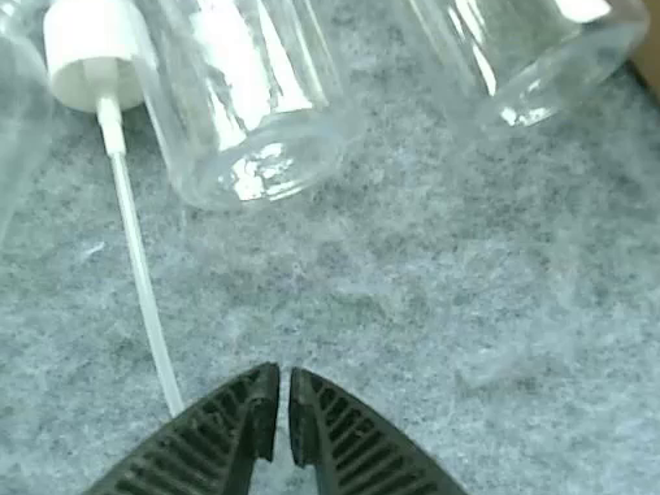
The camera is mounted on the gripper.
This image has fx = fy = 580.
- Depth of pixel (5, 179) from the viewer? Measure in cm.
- approx. 14.9 cm
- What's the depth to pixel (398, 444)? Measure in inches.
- approx. 4.0 in
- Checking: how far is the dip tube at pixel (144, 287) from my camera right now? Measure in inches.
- approx. 5.6 in
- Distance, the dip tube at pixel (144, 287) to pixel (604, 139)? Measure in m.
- approx. 0.117 m
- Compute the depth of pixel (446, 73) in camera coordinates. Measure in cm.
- approx. 14.9 cm
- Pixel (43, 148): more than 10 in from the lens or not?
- no
